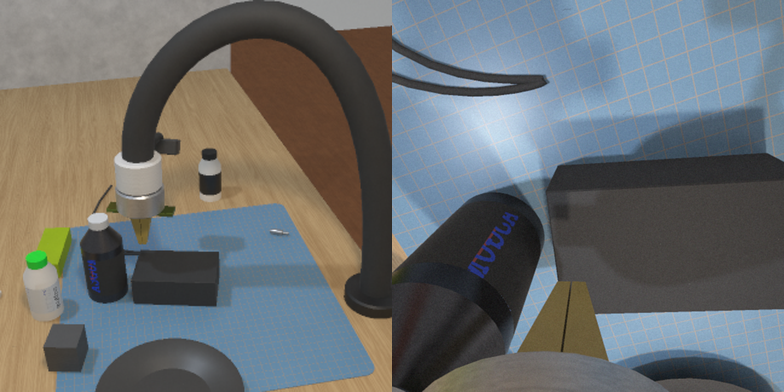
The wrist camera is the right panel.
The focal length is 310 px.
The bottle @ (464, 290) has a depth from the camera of 13 centimeters.
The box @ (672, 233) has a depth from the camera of 16 centimeters.
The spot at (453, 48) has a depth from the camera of 18 centimeters.
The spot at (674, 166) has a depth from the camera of 18 centimeters.
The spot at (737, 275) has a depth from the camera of 17 centimeters.
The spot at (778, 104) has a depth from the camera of 18 centimeters.
